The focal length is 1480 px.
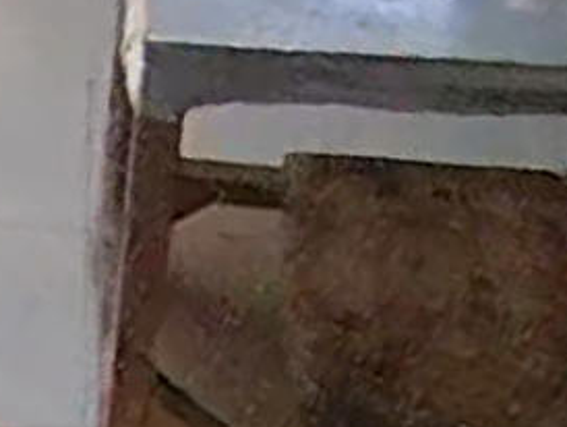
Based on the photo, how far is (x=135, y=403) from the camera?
1.78 meters

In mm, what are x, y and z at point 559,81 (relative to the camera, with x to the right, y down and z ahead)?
(277, -133, 1501)

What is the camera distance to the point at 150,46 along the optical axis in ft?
4.57

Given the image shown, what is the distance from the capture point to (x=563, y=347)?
1852 mm

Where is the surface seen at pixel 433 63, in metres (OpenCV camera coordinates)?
(0.148, -0.148, 1.465)

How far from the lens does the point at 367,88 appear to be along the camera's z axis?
4.864 ft

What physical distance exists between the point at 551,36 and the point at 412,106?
0.19 metres

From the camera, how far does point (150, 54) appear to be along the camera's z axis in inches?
55.27

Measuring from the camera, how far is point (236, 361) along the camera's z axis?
1789mm

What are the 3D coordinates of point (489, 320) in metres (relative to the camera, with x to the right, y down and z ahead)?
(0.249, 0.129, 1.820)

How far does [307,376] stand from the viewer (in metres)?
1.78

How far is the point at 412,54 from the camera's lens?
1.45 m

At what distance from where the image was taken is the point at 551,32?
1587 mm
